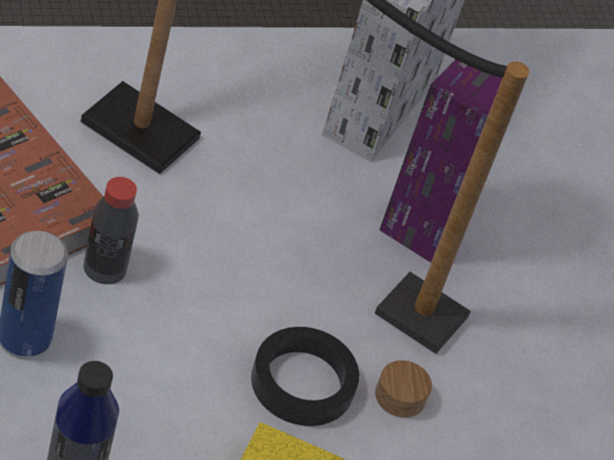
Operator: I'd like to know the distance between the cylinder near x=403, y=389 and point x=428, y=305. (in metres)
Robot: Just about 0.11 m.
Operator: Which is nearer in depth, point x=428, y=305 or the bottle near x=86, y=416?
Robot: The bottle near x=86, y=416.
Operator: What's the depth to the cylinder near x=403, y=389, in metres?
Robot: The depth is 2.08 m.
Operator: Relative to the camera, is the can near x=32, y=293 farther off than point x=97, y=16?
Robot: no
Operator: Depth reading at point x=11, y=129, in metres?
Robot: Estimated at 2.19 m.
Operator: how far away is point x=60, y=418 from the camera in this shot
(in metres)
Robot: 1.87 m, roughly.
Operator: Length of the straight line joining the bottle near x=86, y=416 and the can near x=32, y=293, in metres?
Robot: Estimated: 0.17 m.
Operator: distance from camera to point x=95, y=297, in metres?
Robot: About 2.11 m.
